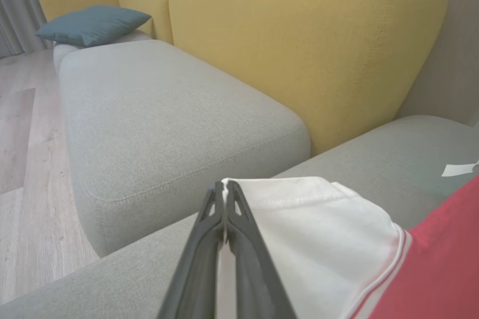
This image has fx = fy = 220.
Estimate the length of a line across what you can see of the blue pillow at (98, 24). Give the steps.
Physical size ≈ 64.5 cm
Edges: (36, 35), (150, 16)
Apparent size = √((150 - 36)² + (35 - 16)²) = 116 px
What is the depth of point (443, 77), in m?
0.57
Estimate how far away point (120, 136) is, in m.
0.46
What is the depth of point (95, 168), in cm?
41.3
